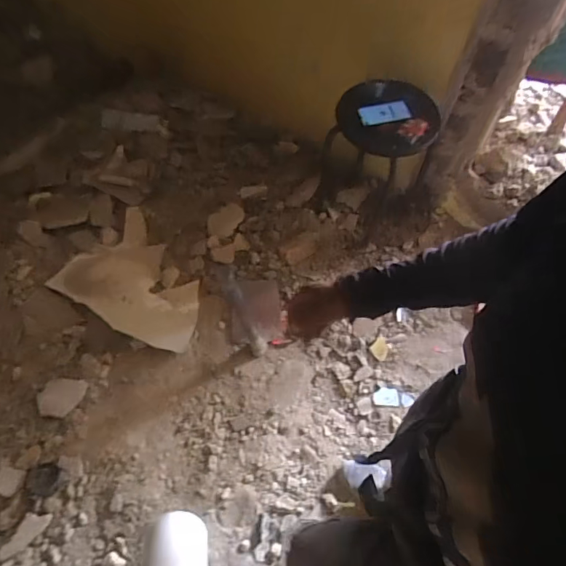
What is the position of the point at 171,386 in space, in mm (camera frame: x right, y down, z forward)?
(-364, 339, 1456)

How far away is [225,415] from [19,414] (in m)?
0.66

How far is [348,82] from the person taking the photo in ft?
7.99

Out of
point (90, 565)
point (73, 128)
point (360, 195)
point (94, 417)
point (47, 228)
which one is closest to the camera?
point (90, 565)

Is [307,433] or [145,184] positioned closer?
[307,433]

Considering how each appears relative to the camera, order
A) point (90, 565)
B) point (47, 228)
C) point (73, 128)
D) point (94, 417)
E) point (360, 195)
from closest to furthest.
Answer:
point (90, 565) → point (94, 417) → point (47, 228) → point (360, 195) → point (73, 128)

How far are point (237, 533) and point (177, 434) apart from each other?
337 millimetres

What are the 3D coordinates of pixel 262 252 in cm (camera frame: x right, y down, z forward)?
(-7.2, -11.6, 164.6)

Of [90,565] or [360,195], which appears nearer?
[90,565]

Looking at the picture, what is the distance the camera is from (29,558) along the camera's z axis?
4.132 feet

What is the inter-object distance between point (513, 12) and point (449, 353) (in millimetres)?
1030

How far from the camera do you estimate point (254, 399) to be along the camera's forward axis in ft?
4.69

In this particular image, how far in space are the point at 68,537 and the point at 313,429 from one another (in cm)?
76.3

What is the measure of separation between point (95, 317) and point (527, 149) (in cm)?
171.4

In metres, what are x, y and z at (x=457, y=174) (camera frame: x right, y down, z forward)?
(0.641, -0.398, 1.555)

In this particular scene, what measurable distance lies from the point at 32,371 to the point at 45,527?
0.47 metres

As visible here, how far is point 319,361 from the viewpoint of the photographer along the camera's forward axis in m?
1.50

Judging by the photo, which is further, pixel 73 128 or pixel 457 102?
pixel 73 128

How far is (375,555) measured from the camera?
1.863 ft

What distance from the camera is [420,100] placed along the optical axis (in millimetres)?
1304

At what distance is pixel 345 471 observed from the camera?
1.35 m

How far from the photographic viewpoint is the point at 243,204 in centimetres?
170.5

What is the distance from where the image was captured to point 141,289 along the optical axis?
156.0 centimetres
